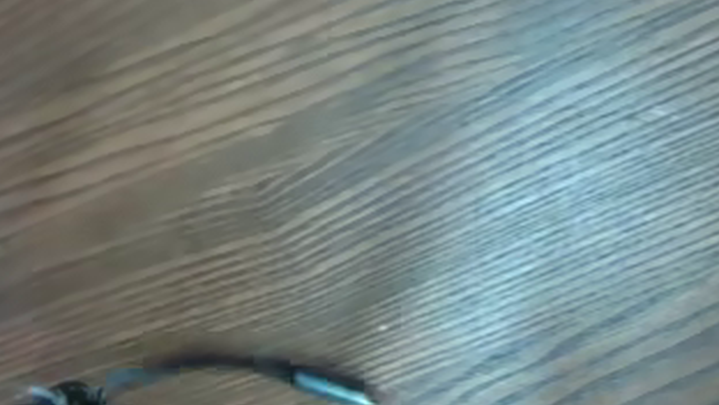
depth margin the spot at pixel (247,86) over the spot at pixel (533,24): 0.04 m.
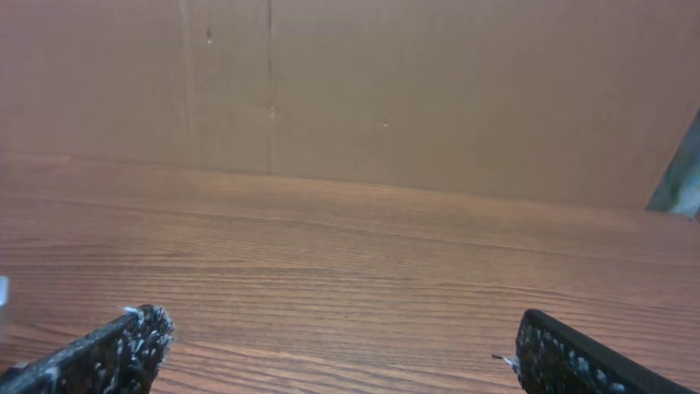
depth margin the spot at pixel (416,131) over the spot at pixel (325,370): 0.30 m.
